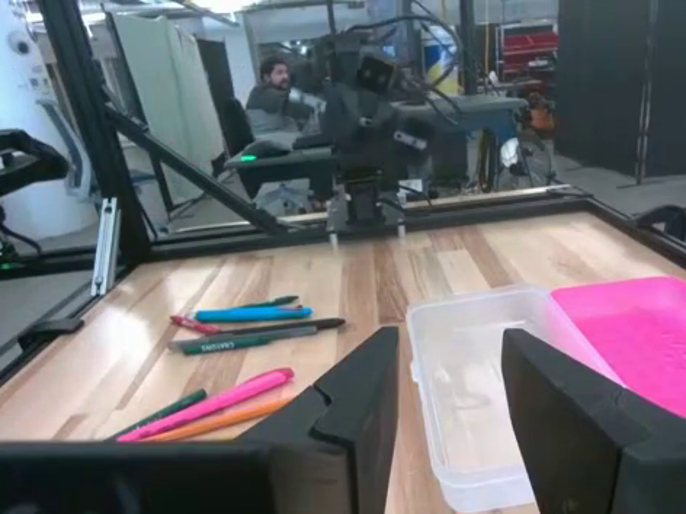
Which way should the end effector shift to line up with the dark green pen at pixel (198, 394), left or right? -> left
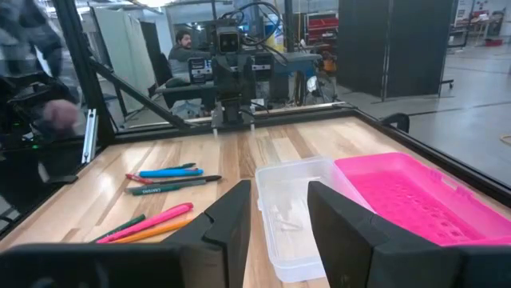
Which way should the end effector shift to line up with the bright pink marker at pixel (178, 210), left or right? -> left
